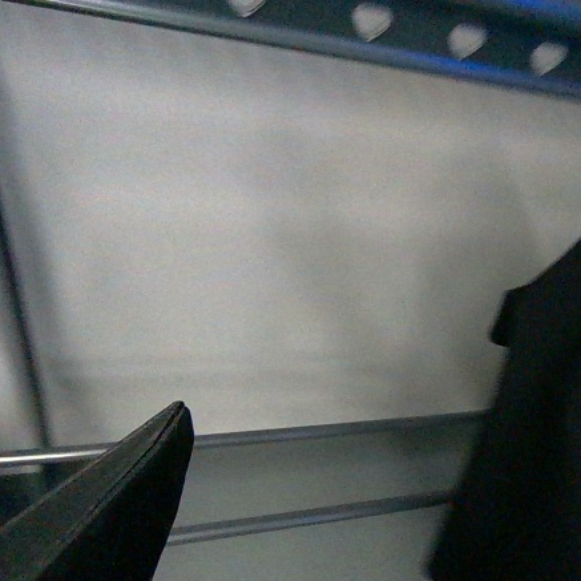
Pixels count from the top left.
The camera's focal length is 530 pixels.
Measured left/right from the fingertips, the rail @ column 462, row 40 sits 5 cm to the right.
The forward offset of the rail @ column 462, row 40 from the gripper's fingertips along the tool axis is 24 cm.
